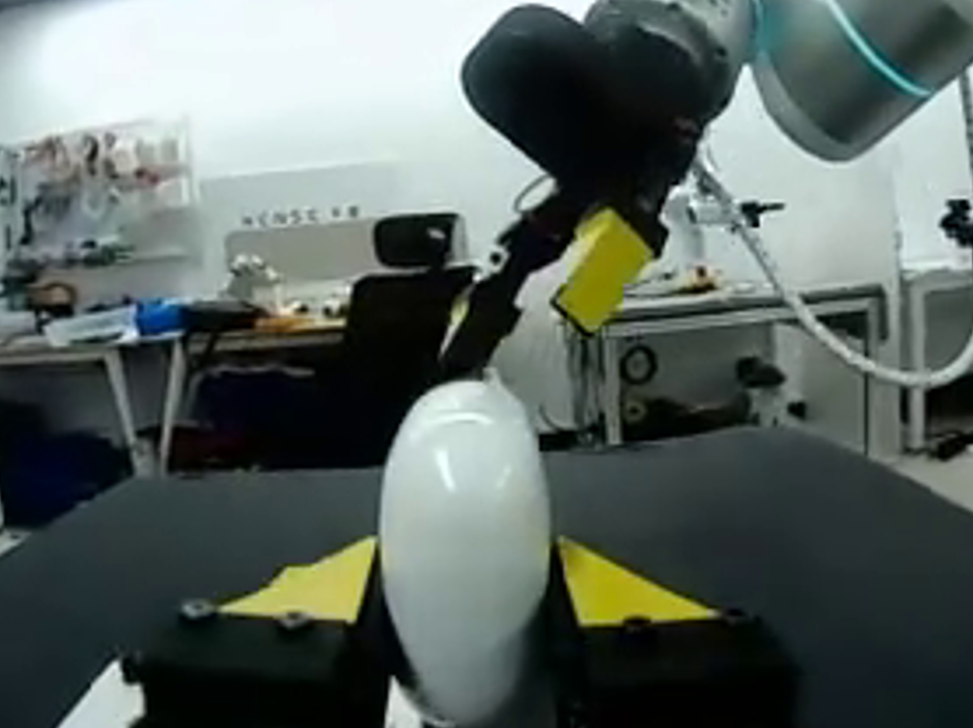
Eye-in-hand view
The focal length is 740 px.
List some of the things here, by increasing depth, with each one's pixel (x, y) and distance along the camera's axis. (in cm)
- black office chair: [397, 323], 202.8 cm
- workbench: [638, 316], 221.0 cm

